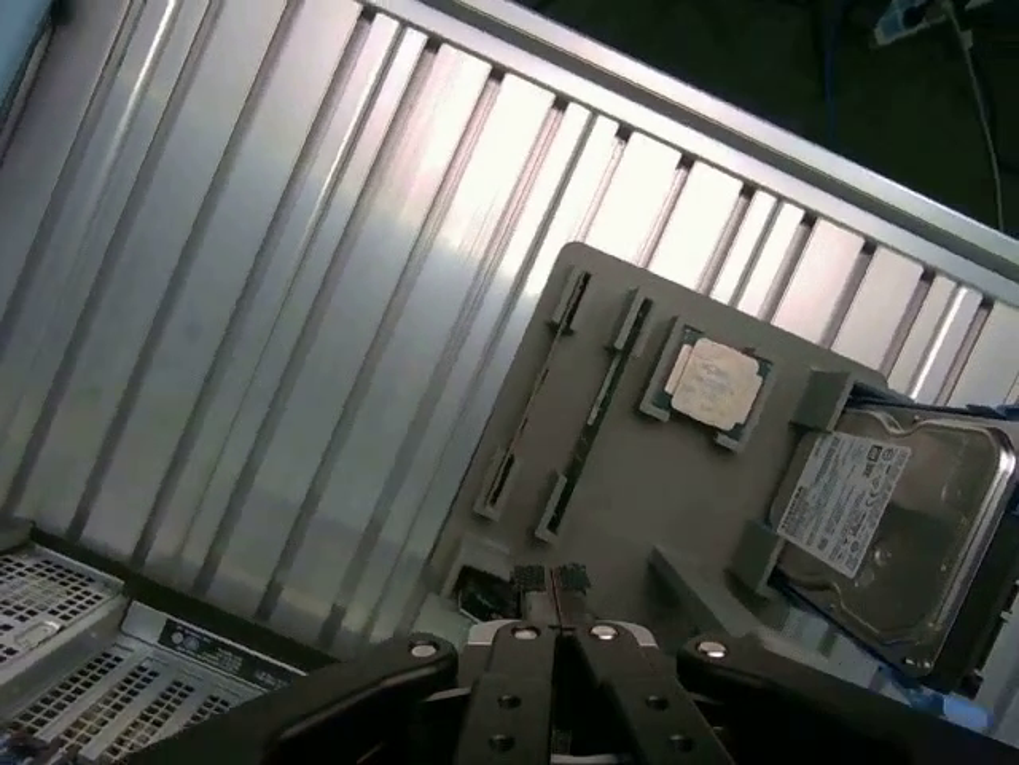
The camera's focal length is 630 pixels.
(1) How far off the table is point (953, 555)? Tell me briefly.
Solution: Its height is 14.6cm.
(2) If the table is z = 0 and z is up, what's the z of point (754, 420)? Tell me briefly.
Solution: It's 1.9cm up.
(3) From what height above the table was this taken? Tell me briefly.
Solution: The camera is at 36.3cm.
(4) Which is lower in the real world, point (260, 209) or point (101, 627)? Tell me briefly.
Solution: It's point (260, 209).
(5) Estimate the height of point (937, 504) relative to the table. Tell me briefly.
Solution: Its height is 13.0cm.
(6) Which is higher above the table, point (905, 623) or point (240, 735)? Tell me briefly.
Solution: It's point (240, 735).
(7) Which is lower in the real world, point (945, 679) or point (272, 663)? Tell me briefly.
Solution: Point (272, 663) is lower.
